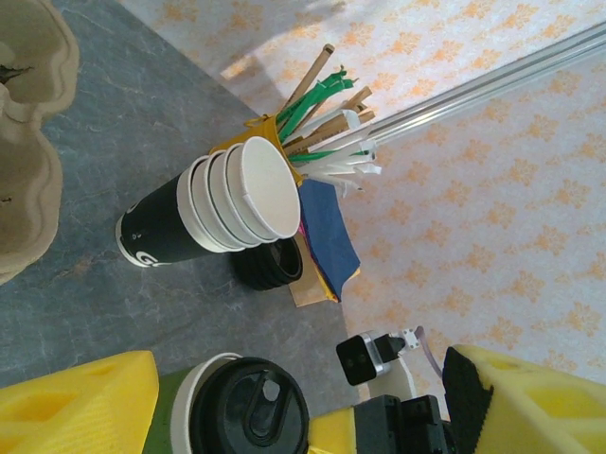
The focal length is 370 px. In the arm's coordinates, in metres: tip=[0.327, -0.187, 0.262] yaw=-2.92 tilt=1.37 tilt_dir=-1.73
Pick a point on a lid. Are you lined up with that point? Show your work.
Lid: pixel (249, 409)
Where the gripper would land if lowered straight down: left of the image
Gap right in the image ≈ 0.129 m
Gap up in the image ≈ 0.029 m
Image right, in the arm's axes = (cos(yaw), sin(yaw)) = (cos(-2.92), sin(-2.92)) = (-0.976, -0.220)
Image up, in the arm's axes = (-sin(yaw), cos(yaw)) = (0.220, -0.976)
Move = gap right × image right + gap up × image up = 0.129 × (-0.976, -0.220) + 0.029 × (0.220, -0.976) = (-0.120, -0.057) m
Target = tip + move = (0.327, -0.187) + (-0.120, -0.057) = (0.207, -0.244) m
Distance to move = √((-0.120)² + (-0.057)²) = 0.133 m
Lined up (within 0.02 m)? 0.133 ≥ 0.02, so no
